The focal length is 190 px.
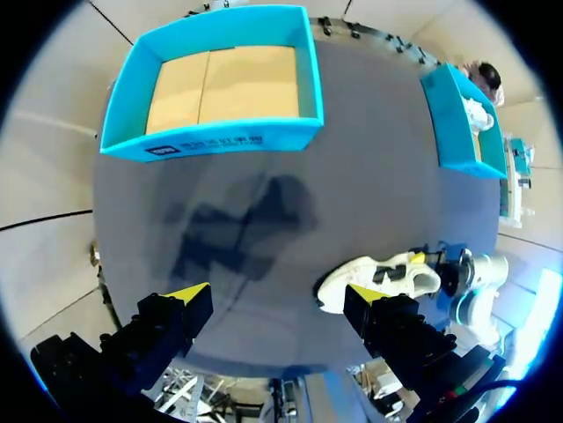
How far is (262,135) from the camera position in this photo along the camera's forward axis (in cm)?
25.3

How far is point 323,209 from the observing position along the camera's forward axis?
36.7 cm

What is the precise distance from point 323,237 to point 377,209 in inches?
5.56

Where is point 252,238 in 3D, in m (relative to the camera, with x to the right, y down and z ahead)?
(-0.055, 0.045, 0.366)

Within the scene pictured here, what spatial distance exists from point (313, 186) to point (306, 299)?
0.247 m

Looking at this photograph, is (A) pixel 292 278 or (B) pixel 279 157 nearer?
(B) pixel 279 157

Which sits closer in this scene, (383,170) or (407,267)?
(407,267)

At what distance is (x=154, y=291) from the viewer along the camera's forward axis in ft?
1.211

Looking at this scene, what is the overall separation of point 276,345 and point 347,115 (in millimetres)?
577

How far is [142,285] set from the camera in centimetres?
36.6

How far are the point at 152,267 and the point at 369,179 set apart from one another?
0.543 m

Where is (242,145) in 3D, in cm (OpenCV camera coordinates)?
(-6.5, -12.1, 30.2)

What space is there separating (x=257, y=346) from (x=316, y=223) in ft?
1.160

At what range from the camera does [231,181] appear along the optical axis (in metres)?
0.351

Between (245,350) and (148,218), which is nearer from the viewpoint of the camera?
(148,218)

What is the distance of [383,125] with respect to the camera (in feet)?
1.156

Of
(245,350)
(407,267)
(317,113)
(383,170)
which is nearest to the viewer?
(317,113)

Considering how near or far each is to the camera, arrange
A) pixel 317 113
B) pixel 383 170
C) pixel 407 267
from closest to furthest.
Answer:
pixel 317 113 < pixel 407 267 < pixel 383 170

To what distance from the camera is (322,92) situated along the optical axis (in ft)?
1.108

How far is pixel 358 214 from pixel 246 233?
0.236 metres

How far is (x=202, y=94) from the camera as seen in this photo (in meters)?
0.322

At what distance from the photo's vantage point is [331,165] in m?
0.357

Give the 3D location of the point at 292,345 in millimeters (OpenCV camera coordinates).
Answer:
(33, 341, 402)
